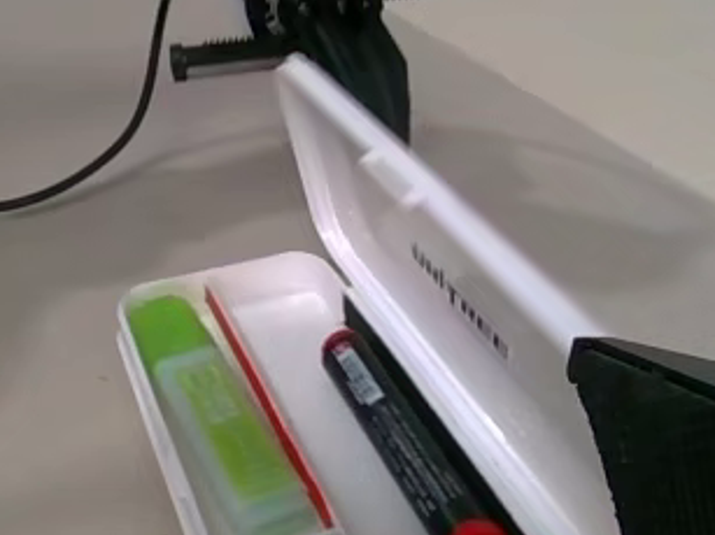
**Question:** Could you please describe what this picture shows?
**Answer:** An open white case holds a green and clear item and a dark marker-like item with red ends, with black gripper parts and a dark cable nearby.

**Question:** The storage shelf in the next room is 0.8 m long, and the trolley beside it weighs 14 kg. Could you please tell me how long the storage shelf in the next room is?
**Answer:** The storage shelf in the next room is 0.8 m long.

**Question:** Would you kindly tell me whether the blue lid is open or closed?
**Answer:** The lid is actually white, and it's open.

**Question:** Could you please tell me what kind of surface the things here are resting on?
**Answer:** They are resting on a plain, light greyish surface.

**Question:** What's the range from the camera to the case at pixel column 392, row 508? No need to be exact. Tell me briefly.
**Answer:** 11 in from the camera.

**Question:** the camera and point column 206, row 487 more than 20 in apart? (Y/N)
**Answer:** N

